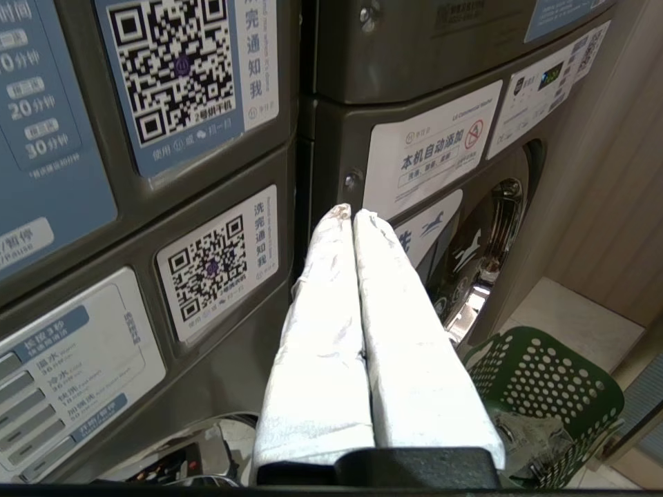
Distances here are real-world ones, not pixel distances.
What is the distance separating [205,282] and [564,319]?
4.891ft

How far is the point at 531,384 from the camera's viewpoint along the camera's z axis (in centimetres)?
114.9

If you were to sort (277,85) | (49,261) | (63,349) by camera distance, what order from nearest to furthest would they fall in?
(49,261) < (63,349) < (277,85)

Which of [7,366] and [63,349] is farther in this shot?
[63,349]

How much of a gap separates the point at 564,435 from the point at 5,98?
4.069 ft

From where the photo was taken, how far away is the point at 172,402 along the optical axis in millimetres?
323

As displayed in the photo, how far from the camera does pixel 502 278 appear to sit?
114.2cm

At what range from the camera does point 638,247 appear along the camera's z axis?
1.39 metres

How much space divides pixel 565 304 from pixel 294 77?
153.9 centimetres

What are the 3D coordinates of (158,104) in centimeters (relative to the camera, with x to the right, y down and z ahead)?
(-8.2, -6.8, 20.9)

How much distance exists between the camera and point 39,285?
194mm

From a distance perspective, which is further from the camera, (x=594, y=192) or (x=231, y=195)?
(x=594, y=192)

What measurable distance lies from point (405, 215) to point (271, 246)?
6.78 inches

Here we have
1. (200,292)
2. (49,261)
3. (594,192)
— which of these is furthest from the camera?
(594,192)

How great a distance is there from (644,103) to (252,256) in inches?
51.48

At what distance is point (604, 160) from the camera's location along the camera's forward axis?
52.78 inches

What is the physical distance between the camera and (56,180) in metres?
0.18

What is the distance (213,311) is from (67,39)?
20.3cm

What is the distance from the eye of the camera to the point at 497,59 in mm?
439

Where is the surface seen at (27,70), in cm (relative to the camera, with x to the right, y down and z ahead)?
(-10.7, -6.3, 15.4)

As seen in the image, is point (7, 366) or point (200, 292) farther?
point (200, 292)

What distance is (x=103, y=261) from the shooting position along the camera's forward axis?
21.7cm

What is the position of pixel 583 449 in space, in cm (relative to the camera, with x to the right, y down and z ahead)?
(56.7, 45.4, 103.2)
